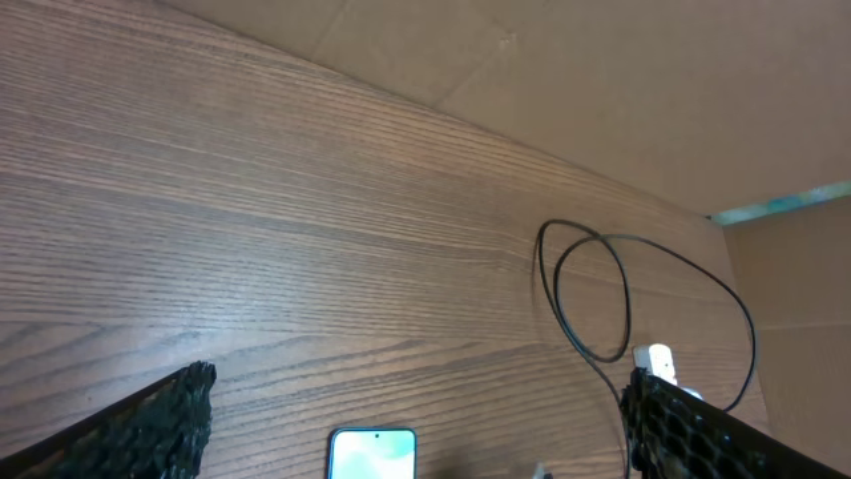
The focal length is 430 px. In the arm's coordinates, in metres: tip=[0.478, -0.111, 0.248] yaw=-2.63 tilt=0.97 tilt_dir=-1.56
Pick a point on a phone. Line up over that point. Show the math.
Phone: at (374, 453)
Going straight down, the gripper lands at: (206, 394)
Offset right in the image ≈ 0.126 m
Offset up in the image ≈ -0.042 m
Image right, in the arm's axes = (cos(yaw), sin(yaw)) = (cos(-2.63), sin(-2.63)) = (-0.872, -0.490)
Image up, in the arm's axes = (-sin(yaw), cos(yaw)) = (0.490, -0.872)
Move = offset right · image right + offset up · image up = 0.126 · (-0.872, -0.490) + (-0.042) · (0.490, -0.872) = (-0.130, -0.025) m
Target = tip + move = (0.478, -0.111) + (-0.130, -0.025) = (0.348, -0.136) m
Length of the move = √((-0.130)² + (-0.025)²) = 0.132 m
Lined up to begin with (within 0.02 m)? 0.132 ≥ 0.02, so no
